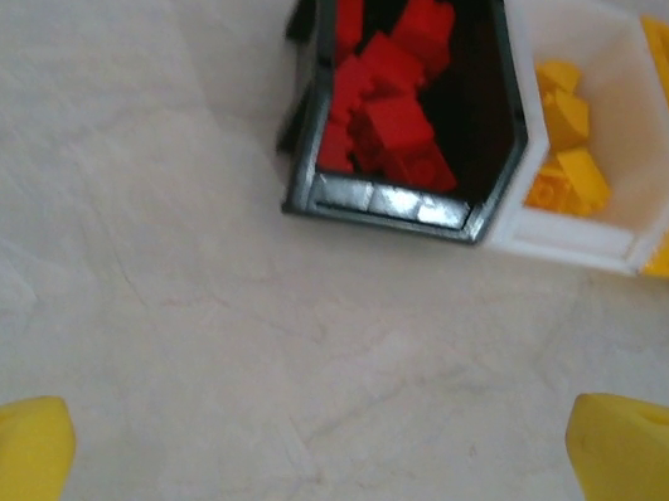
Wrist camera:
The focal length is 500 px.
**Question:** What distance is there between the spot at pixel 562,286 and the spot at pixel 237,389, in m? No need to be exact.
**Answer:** 0.23 metres

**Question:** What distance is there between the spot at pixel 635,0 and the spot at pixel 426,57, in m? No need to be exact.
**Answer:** 0.36 metres

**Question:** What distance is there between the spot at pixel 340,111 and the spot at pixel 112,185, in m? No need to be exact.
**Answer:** 0.13 metres

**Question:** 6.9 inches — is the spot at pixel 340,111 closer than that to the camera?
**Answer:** no

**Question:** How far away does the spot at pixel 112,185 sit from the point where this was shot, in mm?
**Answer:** 254 millimetres

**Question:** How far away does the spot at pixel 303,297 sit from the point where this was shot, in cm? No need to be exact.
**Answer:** 27 centimetres

